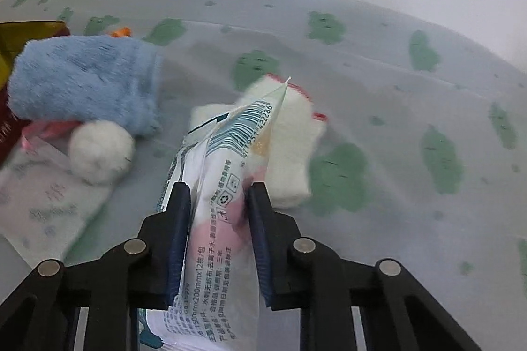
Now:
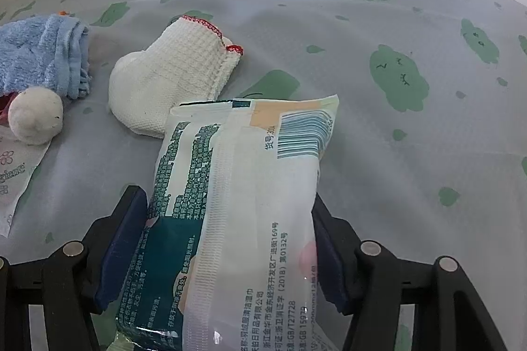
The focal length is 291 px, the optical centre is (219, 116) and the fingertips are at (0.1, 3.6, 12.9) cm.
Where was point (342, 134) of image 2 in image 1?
[398, 212]
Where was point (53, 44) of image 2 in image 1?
[129, 75]
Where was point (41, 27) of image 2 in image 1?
[114, 52]
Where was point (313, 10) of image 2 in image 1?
[375, 76]
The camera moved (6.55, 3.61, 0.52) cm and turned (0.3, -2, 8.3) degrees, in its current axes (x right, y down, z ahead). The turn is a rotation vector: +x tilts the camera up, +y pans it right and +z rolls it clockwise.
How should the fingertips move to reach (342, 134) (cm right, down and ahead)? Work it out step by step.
In image 1: (398, 212)
Lens distortion: too large to triangulate
Depth ≈ 14.9 cm
Right of the camera ≈ 6.7 cm
Down from the camera ≈ 1.0 cm
From the fingertips = (right, down, depth) − fingertips = (6.7, 1.0, 14.9) − (0.1, 3.6, 12.9) = (6.6, -2.6, 2.0) cm
If I closed now, would that point be between the fingertips? no
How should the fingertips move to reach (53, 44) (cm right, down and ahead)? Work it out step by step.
In image 1: (129, 75)
Lens distortion: too large to triangulate
Depth ≈ 18.7 cm
Right of the camera ≈ -12.4 cm
Down from the camera ≈ -5.4 cm
From the fingertips = (right, down, depth) − fingertips = (-12.4, -5.4, 18.7) − (0.1, 3.6, 12.9) = (-12.5, -9.0, 5.8) cm
If I closed now, would that point be between the fingertips? no
